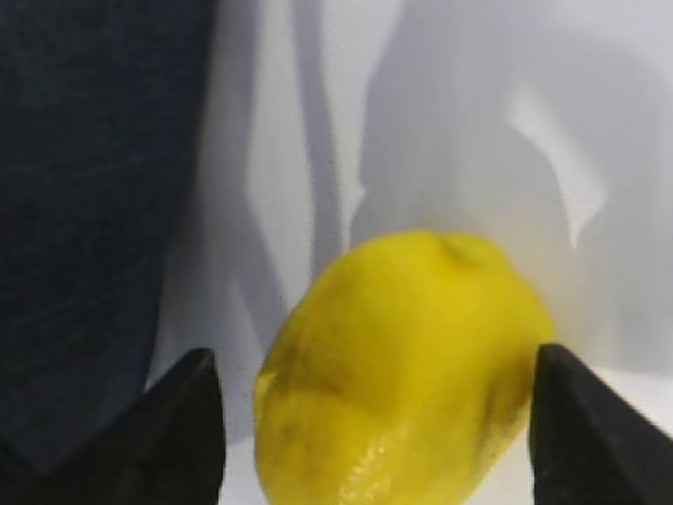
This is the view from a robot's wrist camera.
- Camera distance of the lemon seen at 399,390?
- 12.0 cm
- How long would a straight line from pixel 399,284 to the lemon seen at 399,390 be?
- 1.9 cm
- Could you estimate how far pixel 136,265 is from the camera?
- 20.3 cm
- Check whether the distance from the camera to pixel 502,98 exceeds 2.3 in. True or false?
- true
